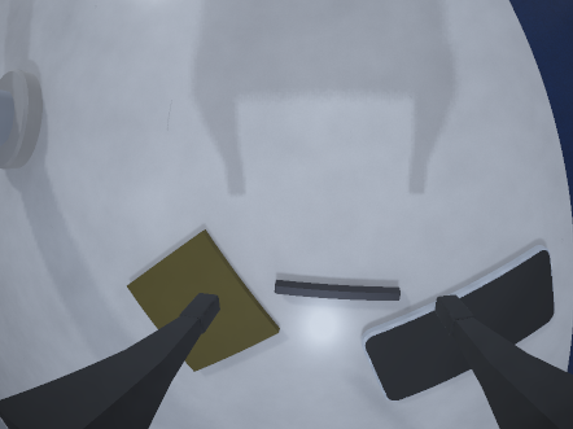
Question: Along the approach direction, how far must the gripper still advance to reach the tile in inches?
Answer: Approx. 2.1 inches.

Question: The gripper tips — how far from the driver bit in inches?
Answer: Approx. 2.2 inches.

Question: what depth is the phone at
Answer in inches.
Answer: Approx. 6.4 inches.

Question: In the gripper frame, what's the up/down move from the current aim to the phone in inches?
Answer: Down: 2.8 inches.

Question: How far does the tile sit to either side of the jaws in inches?
Answer: Left: 2.8 inches.

Question: how much further forward from the gripper tips to the point at (195, 69)
Answer in inches.
Answer: Approx. 2.5 inches.

